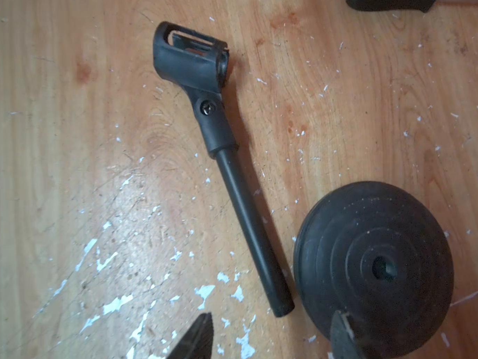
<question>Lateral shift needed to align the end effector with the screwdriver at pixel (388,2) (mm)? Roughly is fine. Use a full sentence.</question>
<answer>The left-right offset of the screwdriver at pixel (388,2) with respect to the end effector is 98 mm to the right.</answer>
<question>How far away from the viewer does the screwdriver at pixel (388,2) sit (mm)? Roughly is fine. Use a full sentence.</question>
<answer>The screwdriver at pixel (388,2) has a depth from the camera of 203 mm.</answer>
